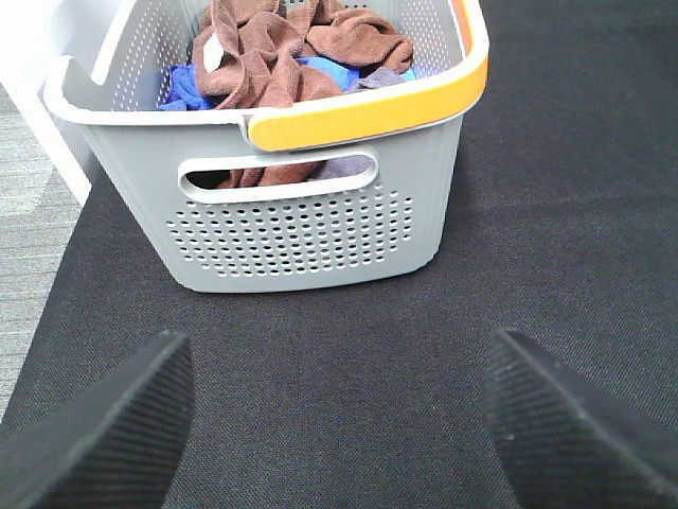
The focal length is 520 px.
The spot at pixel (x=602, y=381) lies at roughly 36.0 cm from the camera.
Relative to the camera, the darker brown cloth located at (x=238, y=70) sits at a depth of 42.8 cm.
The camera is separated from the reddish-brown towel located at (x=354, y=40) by 53.3 cm.
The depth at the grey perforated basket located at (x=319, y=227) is 35.9 cm.
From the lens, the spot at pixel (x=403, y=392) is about 36.6 cm away.
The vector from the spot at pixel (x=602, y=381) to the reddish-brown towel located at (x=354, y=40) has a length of 37.9 cm.
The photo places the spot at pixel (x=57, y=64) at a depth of 32.3 cm.
